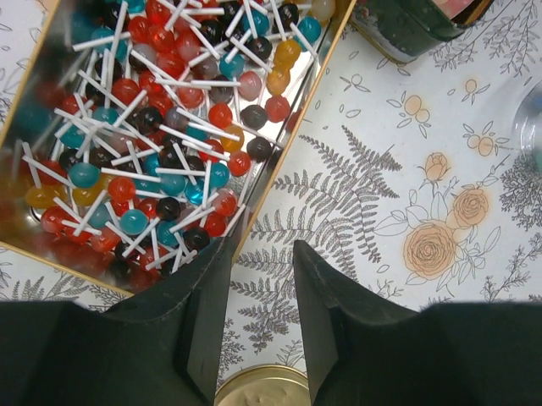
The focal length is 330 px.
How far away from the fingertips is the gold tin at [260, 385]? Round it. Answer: about 0.12 m
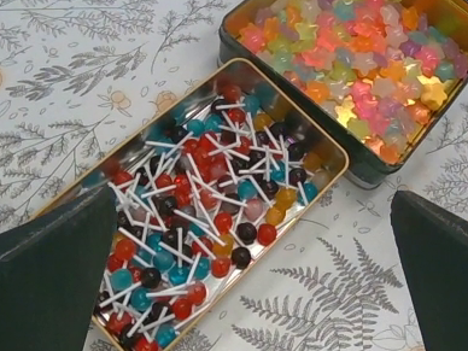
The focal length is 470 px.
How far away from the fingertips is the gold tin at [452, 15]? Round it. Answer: about 0.34 m
